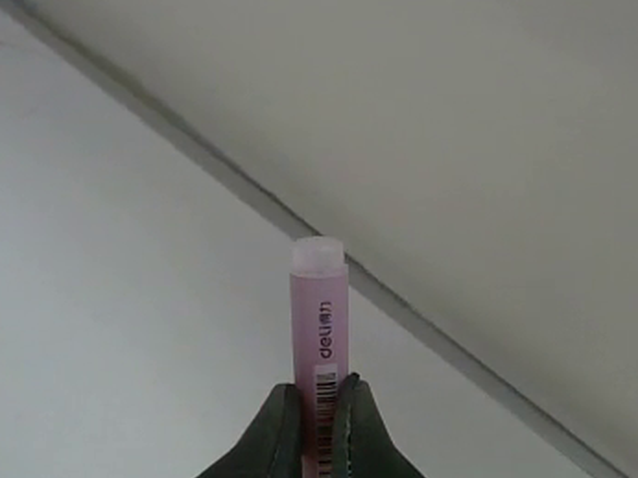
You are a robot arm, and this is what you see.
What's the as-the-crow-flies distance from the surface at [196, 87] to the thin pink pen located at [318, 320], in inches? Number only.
18.7
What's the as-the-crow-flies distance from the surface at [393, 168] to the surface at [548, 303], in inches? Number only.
5.1
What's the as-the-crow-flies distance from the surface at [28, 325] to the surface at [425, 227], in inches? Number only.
10.1
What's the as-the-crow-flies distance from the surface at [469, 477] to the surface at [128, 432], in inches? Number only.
8.0
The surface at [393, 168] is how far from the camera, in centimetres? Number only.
47.3
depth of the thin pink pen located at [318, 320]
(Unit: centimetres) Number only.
14.0
